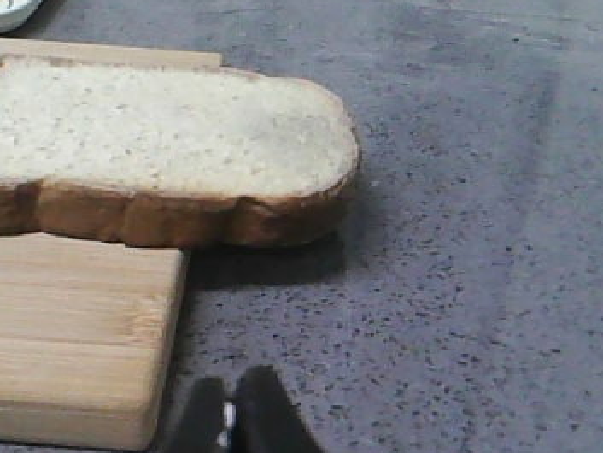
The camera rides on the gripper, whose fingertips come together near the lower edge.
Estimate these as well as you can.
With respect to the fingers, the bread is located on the left.
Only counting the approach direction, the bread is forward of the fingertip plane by 16 centimeters.
